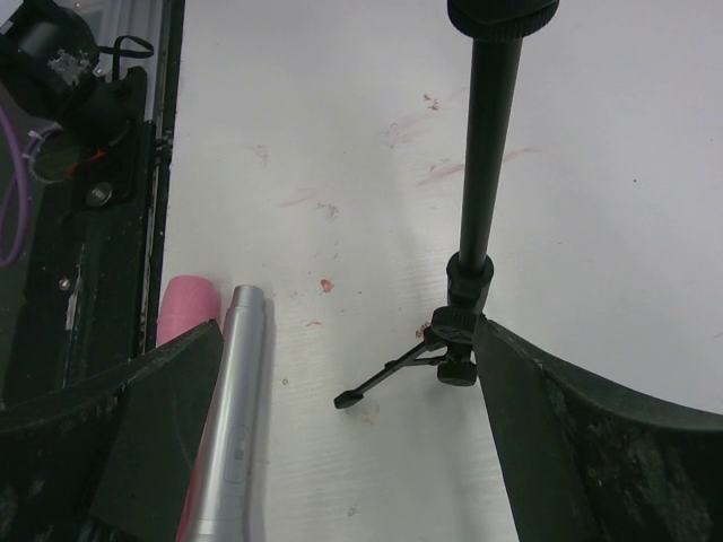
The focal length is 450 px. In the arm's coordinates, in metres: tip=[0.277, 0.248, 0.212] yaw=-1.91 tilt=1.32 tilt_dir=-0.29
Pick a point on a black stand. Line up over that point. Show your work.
Black stand: at (515, 25)
Spot straight below the gripper: (400, 414)
Gap right in the image ≈ 0.051 m
Gap up in the image ≈ 0.040 m
Image right, in the arm's axes = (cos(yaw), sin(yaw)) = (cos(-1.91), sin(-1.91)) = (-0.333, -0.943)
Image up, in the arm's axes = (-sin(yaw), cos(yaw)) = (0.943, -0.333)
Move = gap right · image right + gap up · image up = 0.051 · (-0.333, -0.943) + 0.040 · (0.943, -0.333) = (0.021, -0.061) m
Target = tip + move = (0.277, 0.248) + (0.021, -0.061) = (0.298, 0.187) m
Distance to move = √(0.021² + (-0.061)²) = 0.065 m
Already lined up (within 0.02 m)? 0.065 ≥ 0.02, so no
